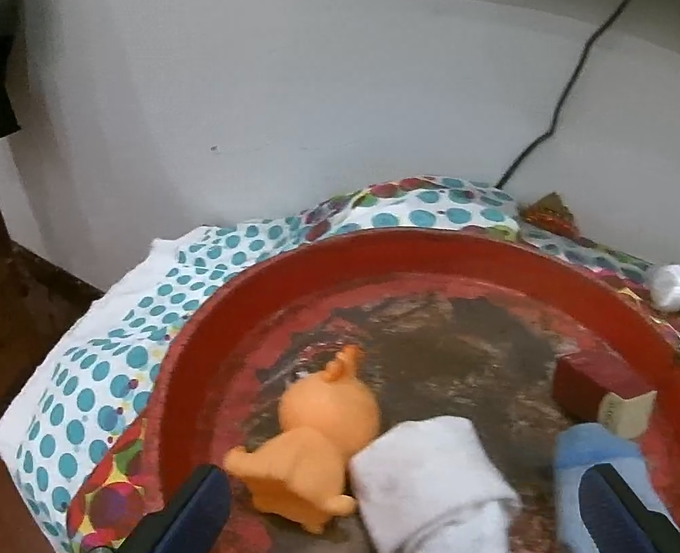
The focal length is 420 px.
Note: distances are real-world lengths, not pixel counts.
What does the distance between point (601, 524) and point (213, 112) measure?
675 mm

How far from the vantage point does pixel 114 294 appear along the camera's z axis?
1.833ft

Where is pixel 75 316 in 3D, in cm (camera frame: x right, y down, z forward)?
(-96.0, 9.8, 128.7)

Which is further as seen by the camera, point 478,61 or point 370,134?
point 370,134

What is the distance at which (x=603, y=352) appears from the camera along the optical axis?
26.1 cm

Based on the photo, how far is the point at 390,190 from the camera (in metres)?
0.421

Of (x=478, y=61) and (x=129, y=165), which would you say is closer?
(x=478, y=61)

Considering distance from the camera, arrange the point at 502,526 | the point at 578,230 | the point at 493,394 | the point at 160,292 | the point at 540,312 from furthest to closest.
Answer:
the point at 160,292, the point at 578,230, the point at 540,312, the point at 493,394, the point at 502,526

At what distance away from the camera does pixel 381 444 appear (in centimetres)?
16.3

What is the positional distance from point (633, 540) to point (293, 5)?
0.581m

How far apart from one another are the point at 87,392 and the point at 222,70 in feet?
1.527

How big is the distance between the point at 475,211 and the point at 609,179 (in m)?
0.162

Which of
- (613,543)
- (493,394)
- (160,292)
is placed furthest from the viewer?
(160,292)

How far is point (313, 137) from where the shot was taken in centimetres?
54.4

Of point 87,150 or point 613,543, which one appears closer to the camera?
point 613,543

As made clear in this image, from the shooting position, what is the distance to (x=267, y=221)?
2.138ft

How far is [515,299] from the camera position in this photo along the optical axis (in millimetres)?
310

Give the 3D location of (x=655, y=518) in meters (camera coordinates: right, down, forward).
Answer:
(0.067, 0.050, 0.059)

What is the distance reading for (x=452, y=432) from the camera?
0.163 metres

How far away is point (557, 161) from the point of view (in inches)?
15.65

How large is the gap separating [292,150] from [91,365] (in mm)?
376

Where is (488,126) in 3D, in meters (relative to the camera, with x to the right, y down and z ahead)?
(0.156, -0.171, 0.421)

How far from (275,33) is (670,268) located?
533 millimetres
